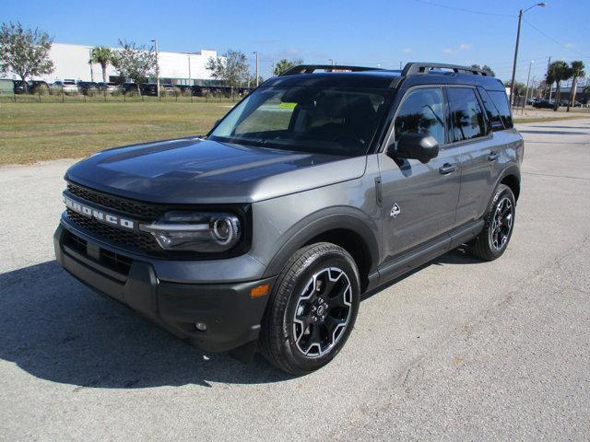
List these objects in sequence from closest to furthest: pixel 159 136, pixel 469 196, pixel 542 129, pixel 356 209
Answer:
1. pixel 356 209
2. pixel 469 196
3. pixel 159 136
4. pixel 542 129

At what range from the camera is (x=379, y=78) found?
396 centimetres

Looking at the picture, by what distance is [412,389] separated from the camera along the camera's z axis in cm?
308

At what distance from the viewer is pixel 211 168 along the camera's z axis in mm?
3064

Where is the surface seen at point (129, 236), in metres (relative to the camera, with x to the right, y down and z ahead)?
(-0.93, 0.09, 2.88)

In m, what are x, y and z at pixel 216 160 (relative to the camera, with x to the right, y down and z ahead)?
(-0.51, -0.39, 3.29)

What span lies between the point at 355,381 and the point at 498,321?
59.9 inches

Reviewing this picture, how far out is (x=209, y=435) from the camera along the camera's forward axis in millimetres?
2646

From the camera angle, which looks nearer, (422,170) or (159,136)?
(422,170)

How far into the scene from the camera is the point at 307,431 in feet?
8.86

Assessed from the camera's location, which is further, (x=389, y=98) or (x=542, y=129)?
(x=542, y=129)

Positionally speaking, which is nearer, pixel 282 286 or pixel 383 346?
pixel 282 286

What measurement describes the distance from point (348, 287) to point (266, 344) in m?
0.70

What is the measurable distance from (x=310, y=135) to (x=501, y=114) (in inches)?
105

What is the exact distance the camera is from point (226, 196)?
2.68m

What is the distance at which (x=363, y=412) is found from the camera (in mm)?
2852

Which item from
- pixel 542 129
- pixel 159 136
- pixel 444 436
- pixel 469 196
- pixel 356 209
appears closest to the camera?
pixel 444 436

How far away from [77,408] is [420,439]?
6.10 feet

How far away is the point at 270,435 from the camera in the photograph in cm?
267

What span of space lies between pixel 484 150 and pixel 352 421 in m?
3.03

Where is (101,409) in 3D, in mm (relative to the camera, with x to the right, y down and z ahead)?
(-1067, 1041, 2824)

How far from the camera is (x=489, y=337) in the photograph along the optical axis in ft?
12.4

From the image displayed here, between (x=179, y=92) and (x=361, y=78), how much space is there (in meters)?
66.4
